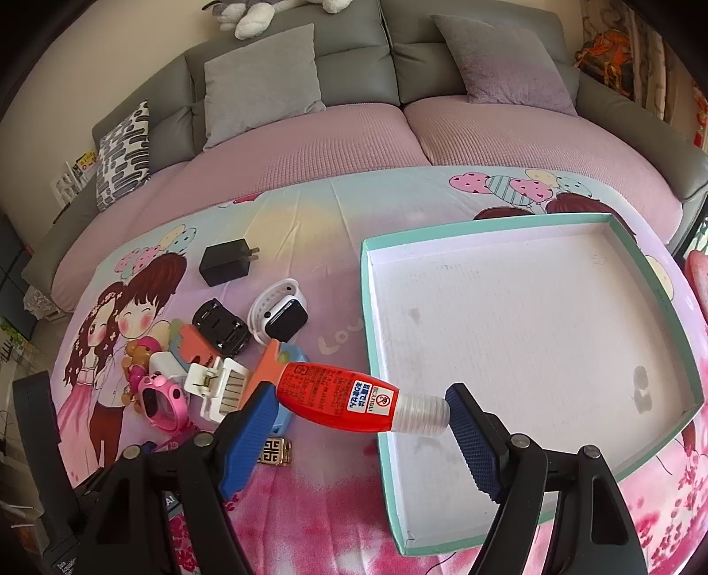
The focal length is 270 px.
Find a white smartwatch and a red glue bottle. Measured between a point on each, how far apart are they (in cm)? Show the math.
White smartwatch: at (278, 312), depth ≈ 20.5 cm
Red glue bottle: at (330, 396), depth ≈ 10.8 cm
Gap across the image ≈ 6.1 cm
Depth gap = 20.5 - 10.8 = 9.7 cm
Distance = √(gap across the image² + depth gap²) = √(6.1² + 9.7²) = 11.5 cm
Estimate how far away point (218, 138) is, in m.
0.632
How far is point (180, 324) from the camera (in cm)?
24.4
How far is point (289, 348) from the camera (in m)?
0.201
